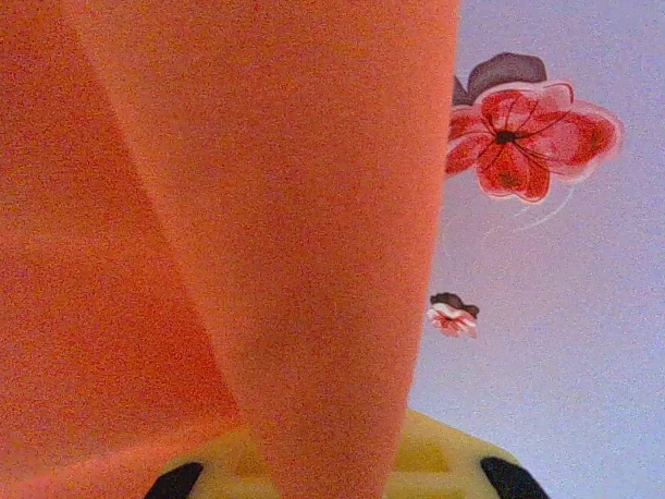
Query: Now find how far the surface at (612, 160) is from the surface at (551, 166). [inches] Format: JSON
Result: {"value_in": 1.2}
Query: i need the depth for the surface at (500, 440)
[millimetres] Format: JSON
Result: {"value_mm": 321}
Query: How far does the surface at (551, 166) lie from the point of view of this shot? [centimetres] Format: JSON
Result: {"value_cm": 24.4}
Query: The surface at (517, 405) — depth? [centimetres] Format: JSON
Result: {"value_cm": 30.2}
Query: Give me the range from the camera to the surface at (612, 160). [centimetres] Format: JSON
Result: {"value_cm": 22.1}
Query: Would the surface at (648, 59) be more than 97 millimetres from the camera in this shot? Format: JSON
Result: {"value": true}
